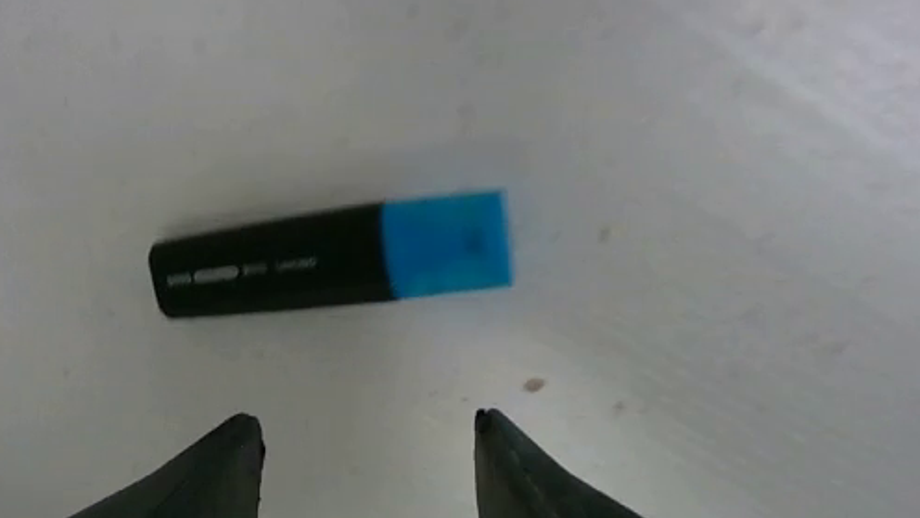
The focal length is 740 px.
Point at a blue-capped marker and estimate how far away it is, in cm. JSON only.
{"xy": [436, 244], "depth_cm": 19.2}
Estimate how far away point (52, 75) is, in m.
0.220
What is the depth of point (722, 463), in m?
0.205
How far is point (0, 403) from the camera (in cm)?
25.2
